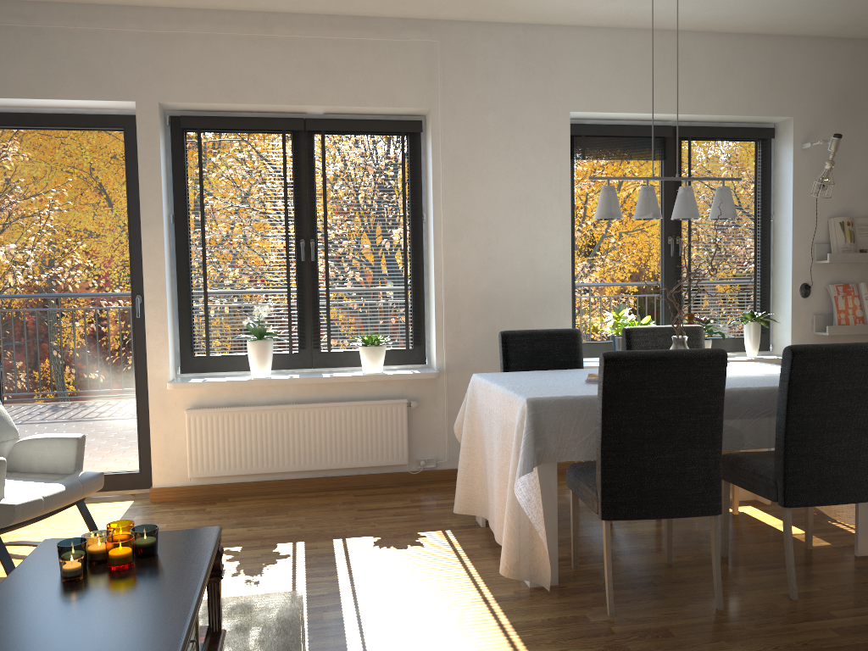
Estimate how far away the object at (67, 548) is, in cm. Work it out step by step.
Opposite edges: (83, 537), (83, 569)
Physical size ≈ 9.2 cm
Apparent size = 569 - 537 = 32 px
Focal length ≈ 750 px
Distance from the camera = focal length * physical size / apparent size = 750 * 9.2 / 32 = 215.6 cm
